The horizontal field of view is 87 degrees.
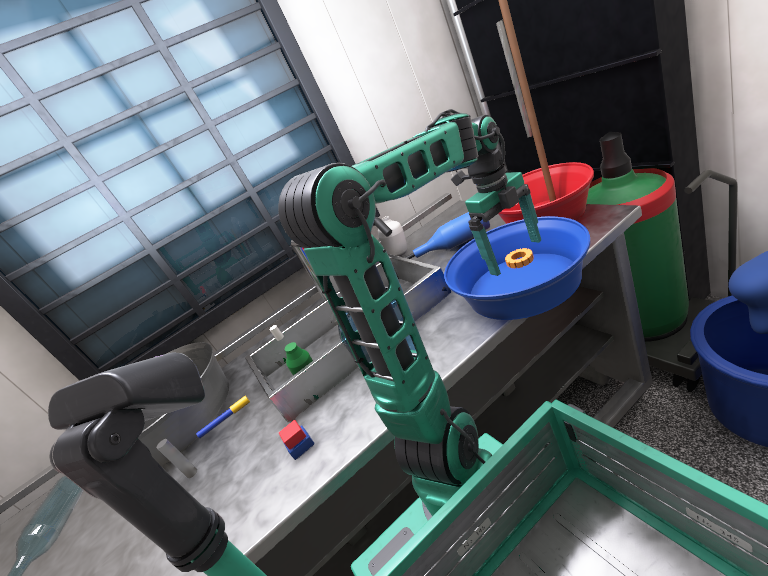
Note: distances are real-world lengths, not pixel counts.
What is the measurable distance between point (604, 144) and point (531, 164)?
606mm

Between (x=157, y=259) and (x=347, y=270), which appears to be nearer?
(x=347, y=270)

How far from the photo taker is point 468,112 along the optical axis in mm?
2215

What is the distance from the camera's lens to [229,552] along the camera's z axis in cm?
39.8

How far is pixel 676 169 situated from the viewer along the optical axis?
1.56 m

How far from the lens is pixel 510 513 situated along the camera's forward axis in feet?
2.16

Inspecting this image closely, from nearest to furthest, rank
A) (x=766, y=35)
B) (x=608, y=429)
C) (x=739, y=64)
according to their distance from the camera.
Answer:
1. (x=608, y=429)
2. (x=766, y=35)
3. (x=739, y=64)

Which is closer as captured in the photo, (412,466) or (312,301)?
(412,466)

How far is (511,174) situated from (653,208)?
0.89 m

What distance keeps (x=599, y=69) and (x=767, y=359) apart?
125.8cm

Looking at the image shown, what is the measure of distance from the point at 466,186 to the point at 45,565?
2256mm

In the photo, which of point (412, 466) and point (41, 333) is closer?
point (412, 466)

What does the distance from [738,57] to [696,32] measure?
165mm

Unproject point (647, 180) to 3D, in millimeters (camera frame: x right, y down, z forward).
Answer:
(975, -398, 1506)

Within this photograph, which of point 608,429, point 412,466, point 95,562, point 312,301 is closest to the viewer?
point 608,429

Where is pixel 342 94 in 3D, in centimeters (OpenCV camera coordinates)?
(-18.9, -88.2, 185.6)

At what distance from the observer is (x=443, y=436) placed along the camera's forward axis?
26.16 inches

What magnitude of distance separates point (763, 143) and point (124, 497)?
2075 mm

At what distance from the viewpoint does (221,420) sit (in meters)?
1.23

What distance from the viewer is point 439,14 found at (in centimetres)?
201.4

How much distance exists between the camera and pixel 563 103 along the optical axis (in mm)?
1742

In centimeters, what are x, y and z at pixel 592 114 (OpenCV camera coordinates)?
(85.5, -71.2, 167.0)

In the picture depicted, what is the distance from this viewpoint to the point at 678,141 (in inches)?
60.23
